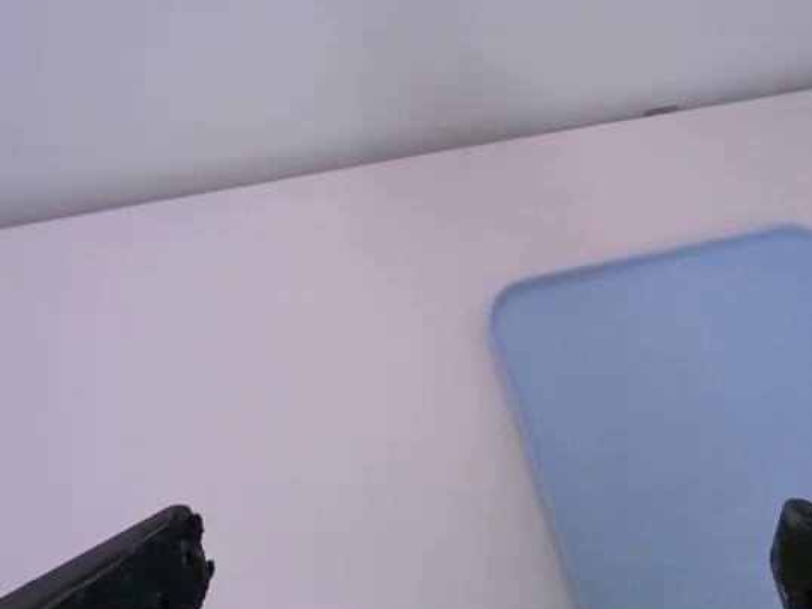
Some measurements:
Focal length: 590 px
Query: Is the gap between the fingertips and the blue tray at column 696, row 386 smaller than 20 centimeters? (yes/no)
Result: no
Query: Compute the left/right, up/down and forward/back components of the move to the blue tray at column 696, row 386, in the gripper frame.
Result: right by 13.3 centimeters; down by 12.9 centimeters; forward by 25.1 centimeters
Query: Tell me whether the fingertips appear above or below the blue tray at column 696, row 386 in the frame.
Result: below
